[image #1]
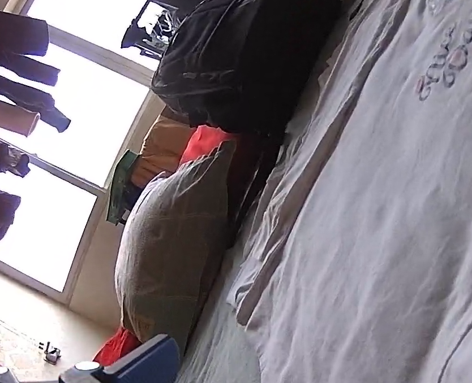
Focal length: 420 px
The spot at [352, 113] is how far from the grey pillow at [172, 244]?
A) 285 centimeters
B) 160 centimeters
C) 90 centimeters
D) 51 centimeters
D

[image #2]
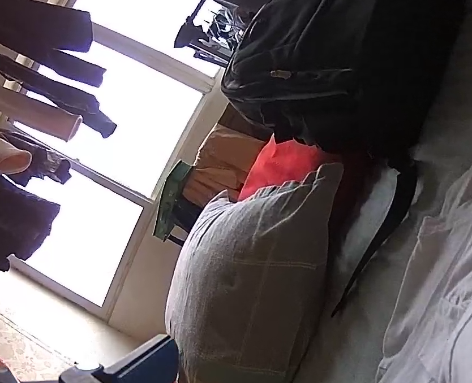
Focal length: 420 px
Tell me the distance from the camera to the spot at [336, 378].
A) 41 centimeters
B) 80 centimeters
A

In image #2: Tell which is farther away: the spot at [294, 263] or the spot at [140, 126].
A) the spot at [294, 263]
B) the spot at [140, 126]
B

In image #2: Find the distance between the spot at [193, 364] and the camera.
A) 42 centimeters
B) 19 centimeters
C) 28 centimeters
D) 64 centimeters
D

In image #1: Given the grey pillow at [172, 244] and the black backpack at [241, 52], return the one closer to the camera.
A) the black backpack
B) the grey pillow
A

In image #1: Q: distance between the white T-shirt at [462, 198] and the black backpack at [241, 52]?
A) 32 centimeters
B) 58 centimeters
B

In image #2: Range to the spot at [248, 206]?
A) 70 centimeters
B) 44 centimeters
A

